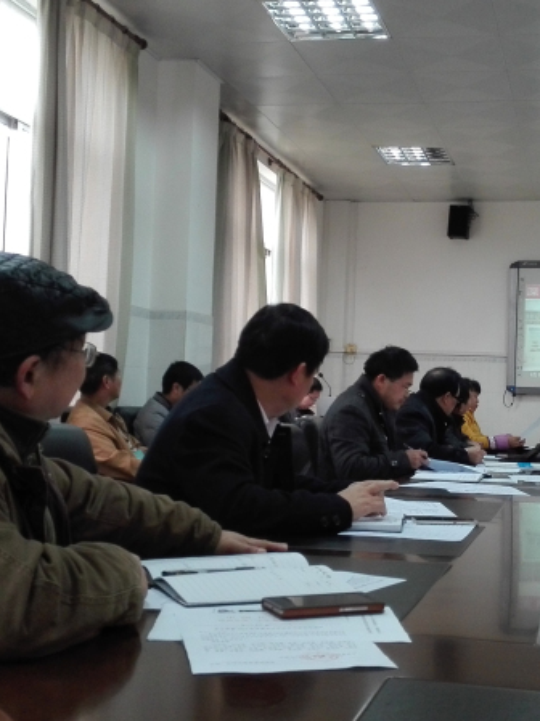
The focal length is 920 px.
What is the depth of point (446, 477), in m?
3.314
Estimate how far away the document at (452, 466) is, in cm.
352.2
